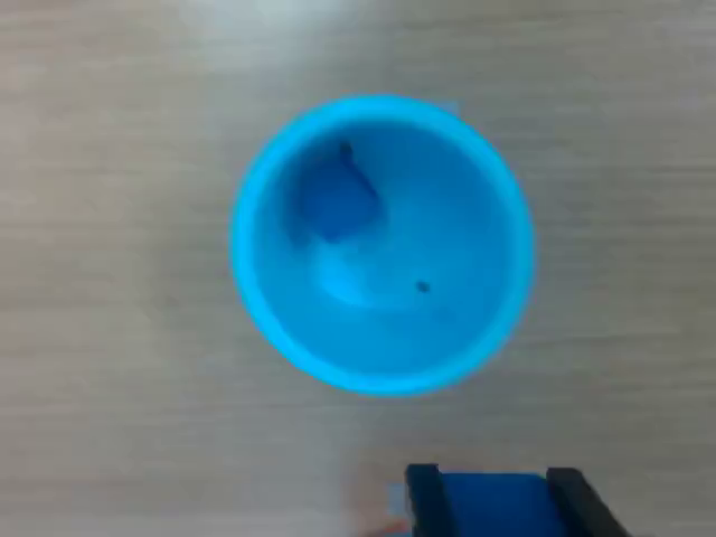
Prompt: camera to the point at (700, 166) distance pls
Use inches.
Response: 11.1 in

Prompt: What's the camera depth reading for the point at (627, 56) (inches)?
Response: 10.8 in

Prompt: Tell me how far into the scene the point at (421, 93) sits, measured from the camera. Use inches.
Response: 11.1 in

